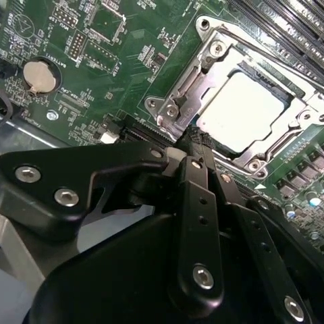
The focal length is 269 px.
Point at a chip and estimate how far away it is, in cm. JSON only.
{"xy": [241, 111], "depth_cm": 16.2}
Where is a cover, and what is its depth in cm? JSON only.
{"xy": [194, 91], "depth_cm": 15.8}
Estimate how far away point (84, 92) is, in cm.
17.1
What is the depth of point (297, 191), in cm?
20.3
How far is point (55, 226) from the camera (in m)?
0.07
